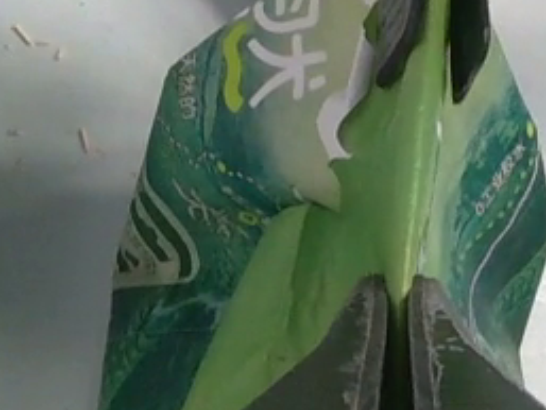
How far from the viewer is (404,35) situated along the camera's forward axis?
0.503ft

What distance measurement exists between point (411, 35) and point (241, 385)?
76 millimetres

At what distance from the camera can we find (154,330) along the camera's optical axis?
0.760 ft

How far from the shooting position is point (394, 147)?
143 millimetres

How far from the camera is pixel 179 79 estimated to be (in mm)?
221

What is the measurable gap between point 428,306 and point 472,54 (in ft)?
0.223

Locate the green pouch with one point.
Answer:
(338,241)

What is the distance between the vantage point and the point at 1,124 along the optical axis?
1.090ft

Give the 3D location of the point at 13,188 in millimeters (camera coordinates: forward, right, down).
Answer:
(326, -95, -7)

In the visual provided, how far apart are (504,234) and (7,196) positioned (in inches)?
7.42

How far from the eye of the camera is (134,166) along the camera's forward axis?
0.334 metres

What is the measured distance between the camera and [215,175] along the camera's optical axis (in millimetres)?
206

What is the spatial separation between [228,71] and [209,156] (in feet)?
0.070

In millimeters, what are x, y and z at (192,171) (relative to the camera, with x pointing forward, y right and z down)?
(216, -20, -9)

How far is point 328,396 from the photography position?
8.7 cm
